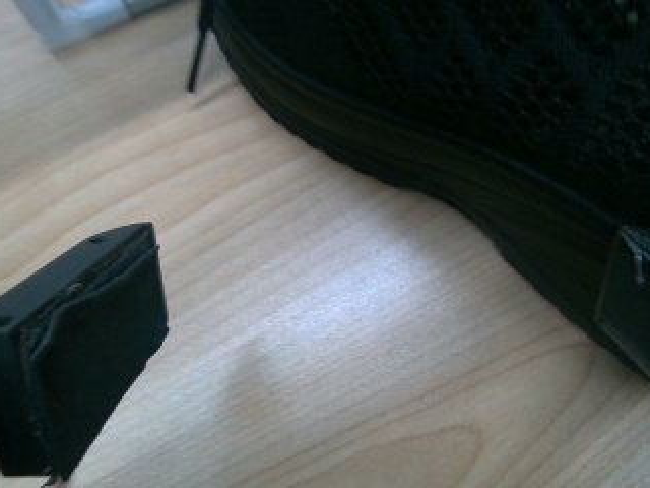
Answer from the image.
The spot at pixel (51, 438) lies at roughly 63 mm from the camera.
Measured from the camera, the spot at pixel (222, 192) is 152 mm away.
The camera sees the spot at pixel (523, 269) at a depth of 125 mm.
Between the spot at pixel (159, 53) and the spot at pixel (628, 169), the one that lies farther from the camera is the spot at pixel (159, 53).
The spot at pixel (338, 389) has a depth from the camera of 121 mm.
The actual distance between the spot at pixel (92, 279) and the spot at pixel (338, 389) is close to 72 mm.
